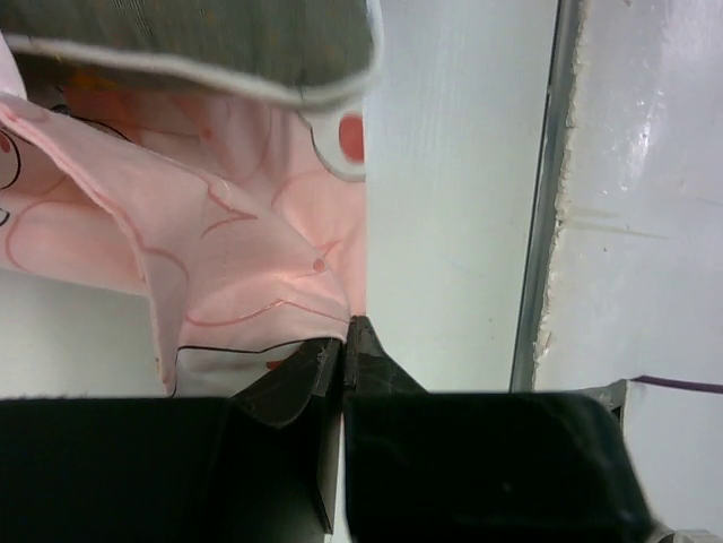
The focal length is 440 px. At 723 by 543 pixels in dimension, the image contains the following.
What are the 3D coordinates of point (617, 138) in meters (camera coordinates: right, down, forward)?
(0.192, -0.106, 0.332)

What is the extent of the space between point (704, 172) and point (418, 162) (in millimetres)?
310

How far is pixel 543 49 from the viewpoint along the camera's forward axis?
0.290m

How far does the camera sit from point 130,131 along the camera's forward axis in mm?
177

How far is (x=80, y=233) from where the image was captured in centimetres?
15.7

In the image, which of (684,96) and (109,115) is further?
(684,96)

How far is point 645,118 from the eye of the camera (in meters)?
0.345

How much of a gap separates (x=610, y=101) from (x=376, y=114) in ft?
0.652

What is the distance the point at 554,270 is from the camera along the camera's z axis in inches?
12.54

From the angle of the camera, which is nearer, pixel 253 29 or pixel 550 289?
pixel 253 29

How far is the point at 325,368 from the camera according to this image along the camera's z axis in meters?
0.097

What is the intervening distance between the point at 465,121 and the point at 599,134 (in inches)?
4.86

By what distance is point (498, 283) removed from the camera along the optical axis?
30.0cm

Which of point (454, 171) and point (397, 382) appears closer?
point (397, 382)

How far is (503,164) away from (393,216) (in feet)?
0.294

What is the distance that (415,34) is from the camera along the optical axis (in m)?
0.245

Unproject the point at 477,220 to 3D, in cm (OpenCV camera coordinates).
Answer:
(7.2, -3.7, 28.3)

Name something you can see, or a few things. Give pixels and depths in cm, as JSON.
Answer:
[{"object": "pink pillowcase", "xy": [226, 249], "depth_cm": 15.3}]
